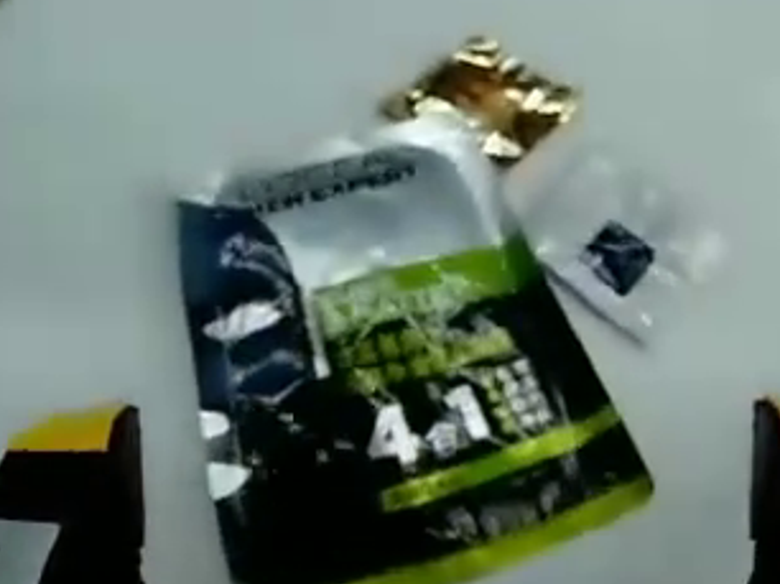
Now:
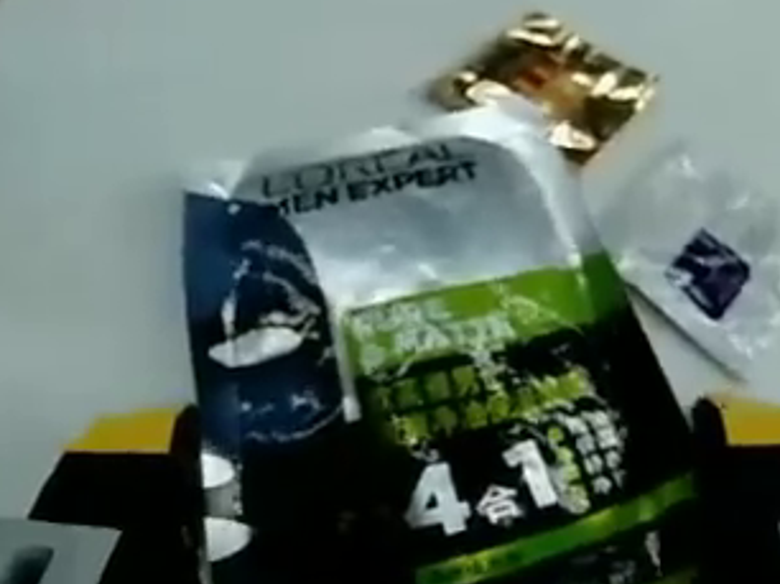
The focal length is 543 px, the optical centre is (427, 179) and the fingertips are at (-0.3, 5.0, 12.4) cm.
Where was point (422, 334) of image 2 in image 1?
[376, 305]
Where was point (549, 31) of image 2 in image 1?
[488, 53]
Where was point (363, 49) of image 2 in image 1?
[323, 68]
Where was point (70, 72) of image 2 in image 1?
[60, 92]
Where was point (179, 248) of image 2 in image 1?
[174, 246]
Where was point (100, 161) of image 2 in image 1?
[94, 173]
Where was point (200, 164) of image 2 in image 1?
[180, 170]
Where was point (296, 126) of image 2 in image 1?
[264, 132]
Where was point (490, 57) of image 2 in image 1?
[436, 76]
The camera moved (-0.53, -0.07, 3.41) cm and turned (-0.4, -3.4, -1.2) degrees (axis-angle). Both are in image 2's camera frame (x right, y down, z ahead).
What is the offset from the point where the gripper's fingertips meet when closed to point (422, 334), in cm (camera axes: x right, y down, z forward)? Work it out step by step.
Match in image 1: (376, 305)
Lens distortion: small
Corrected for the turn = (376, 305) rotated by (0.4, 3.4, 1.2) degrees = (406, 300)
Shift in y = 300 − 334 = -34 px
Pixels from centre = 300 − 179 = 121 px
Depth = (focal length × move down − pixels from centre × move ahead) / shift = (543 × (-0.07) − 121 × 3.41) / (-34) = (-38.01 − 412.61) / (-34) = -450.62 / (-34) = 13.3 cm
Right of the camera = (x − centre x) × depth / focal length = (422 − 427) × 13.3 / 543 = -0.1 cm
Down from the camera = (y − centre y) × depth / focal length = (334 − 179) × 13.3 / 543 = 3.8 cm
From the fingertips = (right, down, depth) − fingertips = (-0.1, 3.8, 13.3) − (-0.3, 5.0, 12.4) = (0.2, -1.2, 0.9) cm
Between the fingers? maybe
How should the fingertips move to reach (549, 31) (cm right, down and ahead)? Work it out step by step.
Match in image 1: (488, 53)
Lens distortion: too large to triangulate
Depth by eye ≈ 21.4 cm
Right of the camera ≈ 5.0 cm
Down from the camera ≈ -6.1 cm
From the fingertips = (right, down, depth) − fingertips = (5.0, -6.1, 21.4) − (-0.3, 5.0, 12.4) = (5.3, -11.1, 9.0) cm
Between the fingers? no
